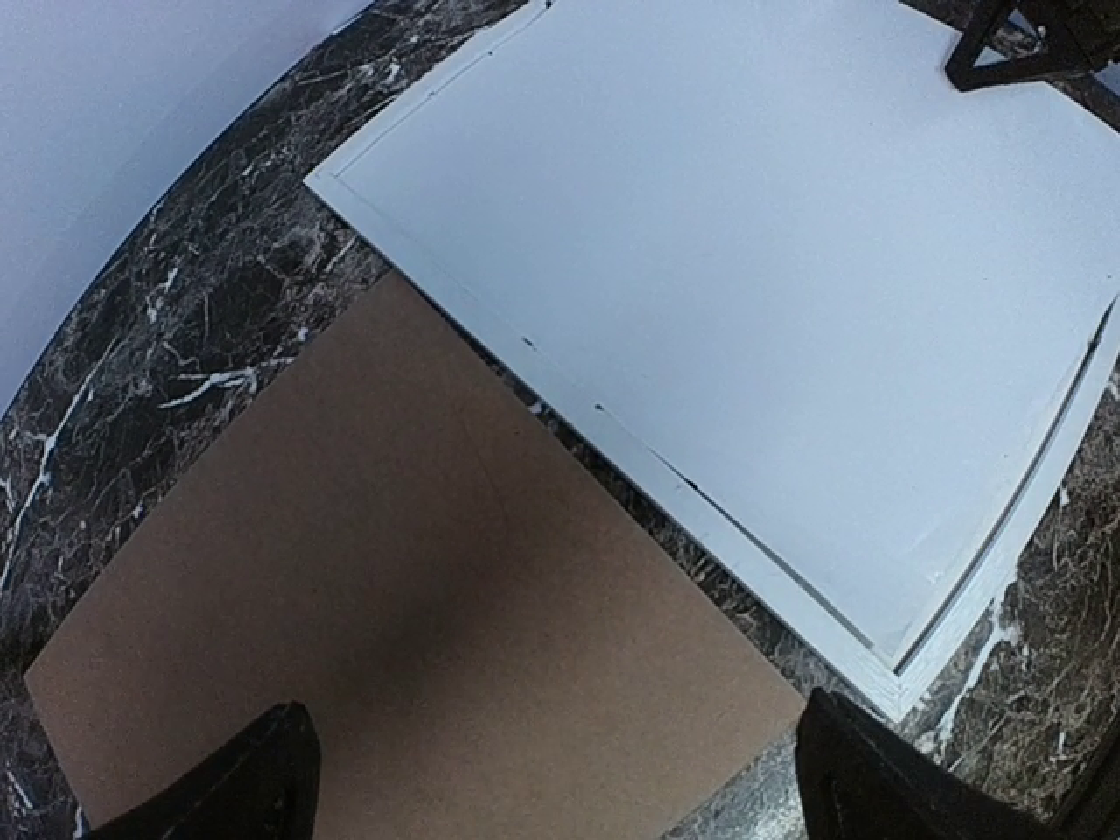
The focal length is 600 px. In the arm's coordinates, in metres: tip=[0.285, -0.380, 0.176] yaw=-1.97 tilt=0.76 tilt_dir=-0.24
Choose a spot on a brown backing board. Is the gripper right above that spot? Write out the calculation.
Brown backing board: pixel (387, 552)
Going straight down, the gripper lands at: (613, 666)
Gap right in the picture ≈ -0.104 m
Gap up in the picture ≈ 0.052 m
Picture right, in the arm's axes = (cos(yaw), sin(yaw)) = (cos(-1.97), sin(-1.97)) = (-0.389, -0.921)
Picture up, in the arm's axes = (-sin(yaw), cos(yaw)) = (0.921, -0.389)
Move = gap right × picture right + gap up × picture up = -0.104 × (-0.389, -0.921) + 0.052 × (0.921, -0.389) = (0.088, 0.076) m
Goal = tip + move = (0.285, -0.380) + (0.088, 0.076) = (0.373, -0.304) m
Distance to move = √(0.088² + 0.076²) = 0.116 m
Lined up (within 0.02 m)? 0.116 ≥ 0.02, so no
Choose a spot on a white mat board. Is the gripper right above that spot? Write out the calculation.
White mat board: pixel (802, 275)
Going straight down, the gripper lands at: (613, 666)
Gap right in the picture ≈ 0.104 m
Gap up in the picture ≈ 0.176 m
Picture right, in the arm's axes = (cos(yaw), sin(yaw)) = (cos(-1.97), sin(-1.97)) = (-0.389, -0.921)
Picture up, in the arm's axes = (-sin(yaw), cos(yaw)) = (0.921, -0.389)
Move = gap right × picture right + gap up × picture up = 0.104 × (-0.389, -0.921) + 0.176 × (0.921, -0.389) = (0.122, -0.164) m
Goal = tip + move = (0.285, -0.380) + (0.122, -0.164) = (0.407, -0.544) m
Distance to move = √(0.122² + (-0.164)²) = 0.204 m
Lined up (within 0.02 m)? 0.204 ≥ 0.02, so no
